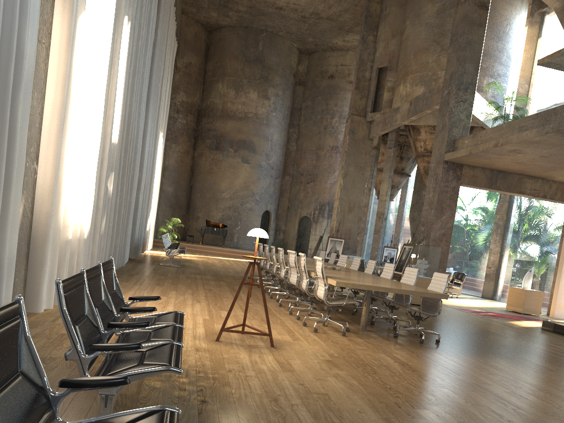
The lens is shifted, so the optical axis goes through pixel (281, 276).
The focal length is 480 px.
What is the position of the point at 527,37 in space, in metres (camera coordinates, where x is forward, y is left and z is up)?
(17.78, -9.01, 8.81)

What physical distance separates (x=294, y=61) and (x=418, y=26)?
10.9 metres

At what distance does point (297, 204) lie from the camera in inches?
1068

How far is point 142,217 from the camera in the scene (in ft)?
47.6

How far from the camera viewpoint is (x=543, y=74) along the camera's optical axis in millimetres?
23619

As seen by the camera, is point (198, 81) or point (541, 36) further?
point (541, 36)

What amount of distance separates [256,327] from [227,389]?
8.81ft

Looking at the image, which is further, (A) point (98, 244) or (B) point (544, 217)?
(B) point (544, 217)

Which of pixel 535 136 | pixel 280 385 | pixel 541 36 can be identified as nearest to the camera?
pixel 280 385

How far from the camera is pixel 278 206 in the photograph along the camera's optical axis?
2752cm

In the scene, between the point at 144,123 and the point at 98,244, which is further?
the point at 144,123

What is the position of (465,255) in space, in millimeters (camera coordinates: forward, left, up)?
(39074, -14784, 1705)

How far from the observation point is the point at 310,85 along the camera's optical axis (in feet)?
87.8

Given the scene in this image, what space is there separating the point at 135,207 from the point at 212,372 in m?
10.3

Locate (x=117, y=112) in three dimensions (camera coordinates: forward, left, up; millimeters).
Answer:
(8023, 2734, 2733)

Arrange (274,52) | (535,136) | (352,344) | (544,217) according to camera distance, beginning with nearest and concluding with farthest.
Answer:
(352,344) < (535,136) < (274,52) < (544,217)

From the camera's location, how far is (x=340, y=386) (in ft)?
13.8

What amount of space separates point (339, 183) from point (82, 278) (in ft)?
58.0

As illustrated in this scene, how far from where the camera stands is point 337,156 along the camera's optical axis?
85.7 feet

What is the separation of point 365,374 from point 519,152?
8.54 meters

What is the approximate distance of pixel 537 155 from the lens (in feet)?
35.8

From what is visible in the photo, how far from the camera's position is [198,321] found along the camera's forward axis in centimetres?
623

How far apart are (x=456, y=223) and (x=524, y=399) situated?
34293 mm
